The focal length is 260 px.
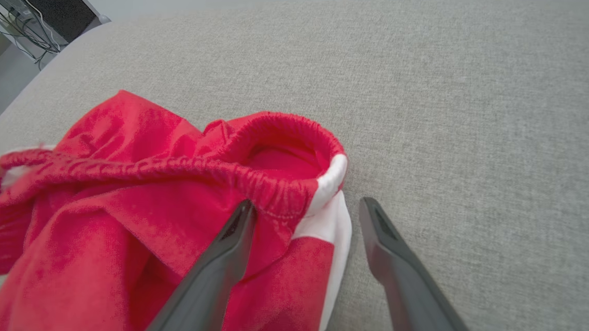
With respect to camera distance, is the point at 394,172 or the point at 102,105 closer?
the point at 394,172

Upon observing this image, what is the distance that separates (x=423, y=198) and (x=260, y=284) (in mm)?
92

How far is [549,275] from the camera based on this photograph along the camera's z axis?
0.10 metres

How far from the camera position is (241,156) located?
0.13 metres

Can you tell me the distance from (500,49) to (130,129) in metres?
0.25

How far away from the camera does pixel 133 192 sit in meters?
0.11

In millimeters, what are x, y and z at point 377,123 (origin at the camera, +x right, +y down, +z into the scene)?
(53, -27, 163)

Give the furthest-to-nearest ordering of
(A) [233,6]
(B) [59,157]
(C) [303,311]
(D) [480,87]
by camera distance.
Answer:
(A) [233,6]
(D) [480,87]
(B) [59,157]
(C) [303,311]

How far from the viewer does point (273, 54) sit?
9.24 inches

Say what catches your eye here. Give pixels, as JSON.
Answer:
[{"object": "elastic band", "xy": [181, 169]}]

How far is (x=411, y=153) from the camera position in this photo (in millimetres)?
145

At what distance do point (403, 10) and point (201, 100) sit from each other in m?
0.20

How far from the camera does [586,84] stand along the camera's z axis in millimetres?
141

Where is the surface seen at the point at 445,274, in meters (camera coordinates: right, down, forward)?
(0.069, 0.050, 0.110)

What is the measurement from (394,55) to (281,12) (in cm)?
15.8

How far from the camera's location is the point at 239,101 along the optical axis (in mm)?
211

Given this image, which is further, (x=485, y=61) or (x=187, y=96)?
(x=187, y=96)

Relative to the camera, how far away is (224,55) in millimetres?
257
